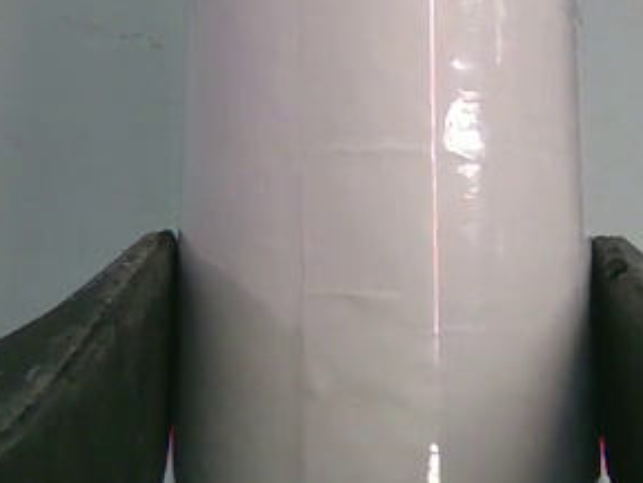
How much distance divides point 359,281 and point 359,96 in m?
0.023

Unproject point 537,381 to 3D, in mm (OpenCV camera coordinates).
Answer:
(27, 17, 119)

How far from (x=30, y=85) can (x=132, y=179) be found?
6.6 cm

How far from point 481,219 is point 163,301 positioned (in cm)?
4.4

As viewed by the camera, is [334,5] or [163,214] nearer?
[334,5]

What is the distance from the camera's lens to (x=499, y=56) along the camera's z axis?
0.398 ft

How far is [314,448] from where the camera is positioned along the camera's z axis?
116 millimetres

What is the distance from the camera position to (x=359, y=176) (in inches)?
4.65

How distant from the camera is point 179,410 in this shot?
134 millimetres

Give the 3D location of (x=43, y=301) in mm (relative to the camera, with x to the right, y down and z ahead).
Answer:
(-101, 21, 362)

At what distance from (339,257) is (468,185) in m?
0.018

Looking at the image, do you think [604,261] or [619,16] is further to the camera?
[619,16]

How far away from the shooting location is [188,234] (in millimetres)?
135

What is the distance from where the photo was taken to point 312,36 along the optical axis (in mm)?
121

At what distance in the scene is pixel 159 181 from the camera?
1.210 feet

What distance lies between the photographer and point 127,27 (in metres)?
0.397

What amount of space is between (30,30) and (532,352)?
340mm

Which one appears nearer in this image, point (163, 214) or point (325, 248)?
point (325, 248)

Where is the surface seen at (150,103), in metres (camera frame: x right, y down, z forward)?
(-0.067, -0.055, 0.382)

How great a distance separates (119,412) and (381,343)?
3.1 cm

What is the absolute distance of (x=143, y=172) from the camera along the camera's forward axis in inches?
14.64
